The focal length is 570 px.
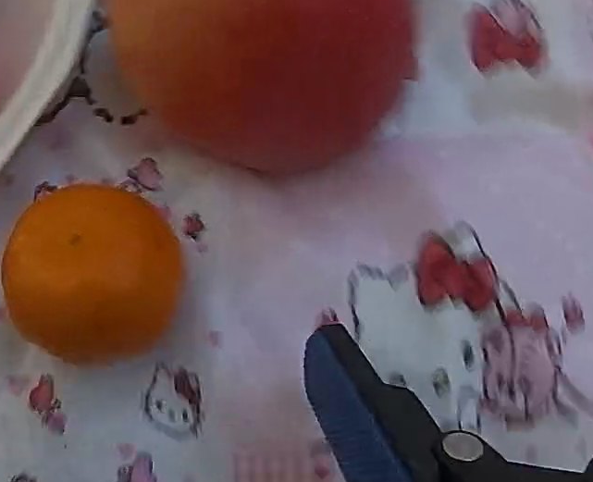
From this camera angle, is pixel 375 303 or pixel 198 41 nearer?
pixel 198 41

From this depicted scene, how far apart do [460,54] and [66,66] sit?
0.115m

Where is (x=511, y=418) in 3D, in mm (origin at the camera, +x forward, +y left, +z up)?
(137, -58, -46)

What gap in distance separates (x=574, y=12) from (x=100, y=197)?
0.159m

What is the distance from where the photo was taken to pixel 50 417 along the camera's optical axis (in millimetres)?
131

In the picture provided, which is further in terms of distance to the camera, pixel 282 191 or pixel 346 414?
pixel 282 191

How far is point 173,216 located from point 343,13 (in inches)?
2.75

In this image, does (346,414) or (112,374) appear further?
(112,374)

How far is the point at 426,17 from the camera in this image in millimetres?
165

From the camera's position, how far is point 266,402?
0.448 ft

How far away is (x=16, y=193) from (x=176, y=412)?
75mm

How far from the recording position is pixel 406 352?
141mm

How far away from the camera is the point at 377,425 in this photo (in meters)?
0.087

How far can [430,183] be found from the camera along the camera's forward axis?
0.155 meters

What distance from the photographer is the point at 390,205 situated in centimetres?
15.3

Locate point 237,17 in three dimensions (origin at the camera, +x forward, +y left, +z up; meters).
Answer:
(0.107, 0.010, 0.044)

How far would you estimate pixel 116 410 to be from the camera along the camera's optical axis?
0.440 ft
